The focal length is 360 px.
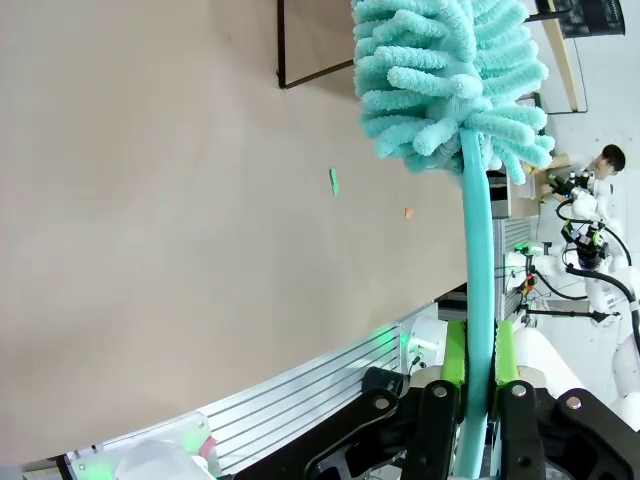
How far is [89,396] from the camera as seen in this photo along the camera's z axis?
25.8 centimetres

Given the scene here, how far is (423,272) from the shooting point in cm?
79.4

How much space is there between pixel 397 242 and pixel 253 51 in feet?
1.453

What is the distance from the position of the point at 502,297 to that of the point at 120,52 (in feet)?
6.829

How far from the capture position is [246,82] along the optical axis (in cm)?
41.2

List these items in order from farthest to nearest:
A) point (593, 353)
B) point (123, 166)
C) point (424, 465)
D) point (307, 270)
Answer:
point (593, 353) > point (307, 270) > point (123, 166) > point (424, 465)

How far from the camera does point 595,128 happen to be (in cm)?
244.5

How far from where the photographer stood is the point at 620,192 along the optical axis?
2.400m

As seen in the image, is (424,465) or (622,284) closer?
(424,465)

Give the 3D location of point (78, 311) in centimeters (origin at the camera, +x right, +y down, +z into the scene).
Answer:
(-21.4, 4.6, 25.7)

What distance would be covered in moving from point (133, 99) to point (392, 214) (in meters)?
0.514

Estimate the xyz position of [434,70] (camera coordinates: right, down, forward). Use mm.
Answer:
(42, -73, 124)

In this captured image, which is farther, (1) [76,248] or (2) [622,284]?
(2) [622,284]

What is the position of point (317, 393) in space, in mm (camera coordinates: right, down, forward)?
(-19, 263, 669)

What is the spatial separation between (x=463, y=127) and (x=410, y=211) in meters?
0.638

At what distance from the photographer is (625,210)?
2397mm

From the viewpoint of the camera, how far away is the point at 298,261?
49.3cm

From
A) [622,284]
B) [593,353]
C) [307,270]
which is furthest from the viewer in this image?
[593,353]

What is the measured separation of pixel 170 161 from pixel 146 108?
0.061 metres

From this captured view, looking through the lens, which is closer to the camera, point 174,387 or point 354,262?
point 174,387

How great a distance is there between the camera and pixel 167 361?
0.332m

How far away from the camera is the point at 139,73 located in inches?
11.70

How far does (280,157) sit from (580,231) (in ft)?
2.819
